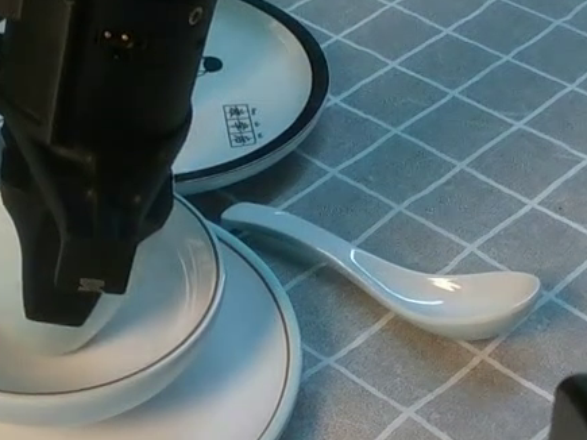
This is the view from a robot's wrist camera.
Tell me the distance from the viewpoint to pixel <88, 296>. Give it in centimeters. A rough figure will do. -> 41
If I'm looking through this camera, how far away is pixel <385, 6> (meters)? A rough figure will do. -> 0.71
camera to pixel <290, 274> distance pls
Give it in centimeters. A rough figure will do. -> 53
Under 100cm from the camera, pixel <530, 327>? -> Yes
